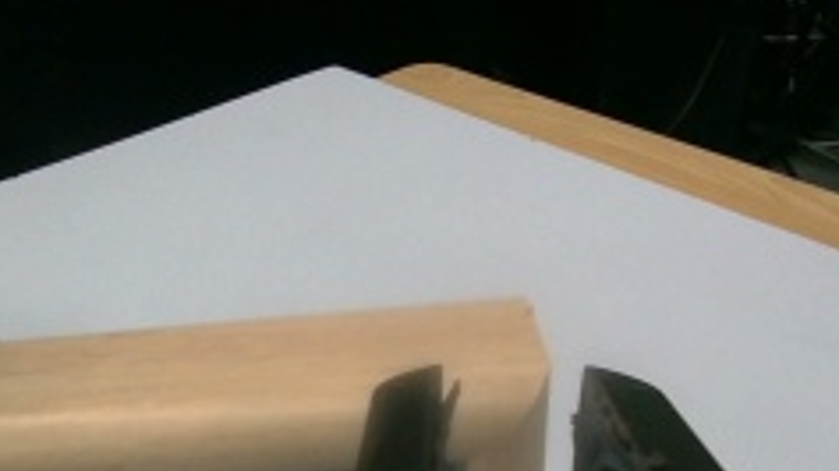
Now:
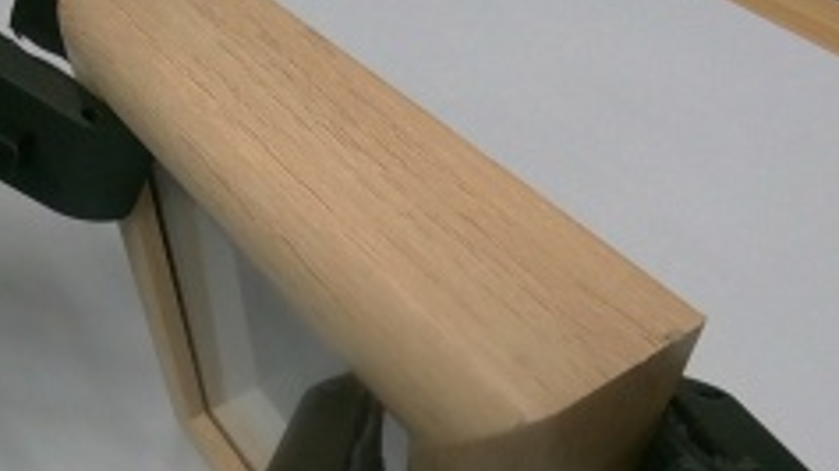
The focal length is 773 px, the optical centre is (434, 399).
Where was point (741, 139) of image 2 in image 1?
[594, 272]
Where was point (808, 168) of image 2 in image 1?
[653, 288]
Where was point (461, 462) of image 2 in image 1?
moved
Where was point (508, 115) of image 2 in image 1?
[391, 280]
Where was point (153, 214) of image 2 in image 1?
moved
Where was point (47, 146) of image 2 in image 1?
moved
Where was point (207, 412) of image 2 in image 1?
out of view
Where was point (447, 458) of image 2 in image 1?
moved
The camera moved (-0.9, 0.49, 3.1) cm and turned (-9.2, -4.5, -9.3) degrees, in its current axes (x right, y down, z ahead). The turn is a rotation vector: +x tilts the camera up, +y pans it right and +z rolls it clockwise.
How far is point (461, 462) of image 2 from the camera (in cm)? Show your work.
Same point in image 1: it moved, so can't triangulate
Depth by eye ≈ 7.5 cm
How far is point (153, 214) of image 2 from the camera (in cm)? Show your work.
Same point in image 1: it moved, so can't triangulate
Depth by eye ≈ 15.7 cm
